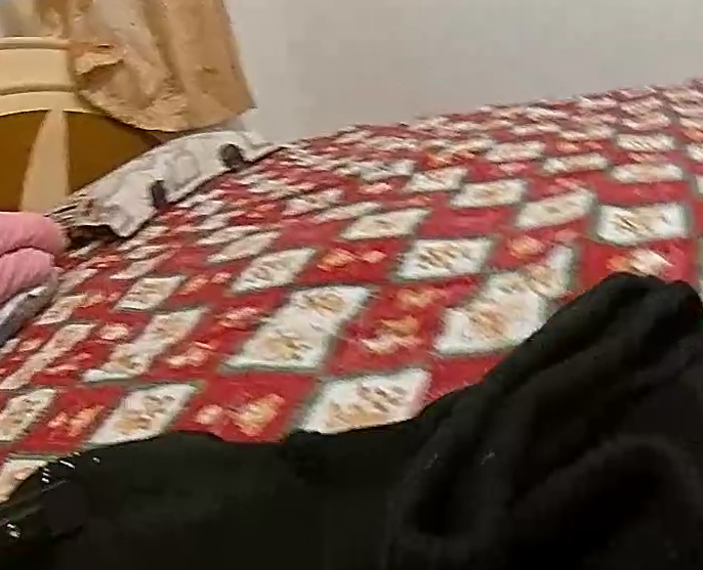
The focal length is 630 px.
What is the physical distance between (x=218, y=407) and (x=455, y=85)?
6.533ft

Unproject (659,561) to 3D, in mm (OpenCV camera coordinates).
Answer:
(41, 37, 72)

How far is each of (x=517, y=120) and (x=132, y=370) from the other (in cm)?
88.8

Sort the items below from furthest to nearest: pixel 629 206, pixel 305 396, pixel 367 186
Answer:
pixel 367 186
pixel 629 206
pixel 305 396

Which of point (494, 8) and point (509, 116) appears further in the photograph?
point (494, 8)

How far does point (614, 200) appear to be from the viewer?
0.606m

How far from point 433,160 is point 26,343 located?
66.2cm

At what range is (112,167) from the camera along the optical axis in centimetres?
159.4

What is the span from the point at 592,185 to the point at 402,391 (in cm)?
41.1

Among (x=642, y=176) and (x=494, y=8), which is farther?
(x=494, y=8)

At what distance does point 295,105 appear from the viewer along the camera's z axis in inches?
94.16

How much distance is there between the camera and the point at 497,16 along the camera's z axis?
2075 millimetres

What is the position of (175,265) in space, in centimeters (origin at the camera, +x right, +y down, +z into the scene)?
(-24.3, -3.3, 84.7)

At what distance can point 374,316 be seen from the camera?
530 mm

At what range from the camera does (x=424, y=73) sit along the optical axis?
2228 mm

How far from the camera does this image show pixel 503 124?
3.885 feet

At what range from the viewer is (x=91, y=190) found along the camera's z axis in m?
1.284
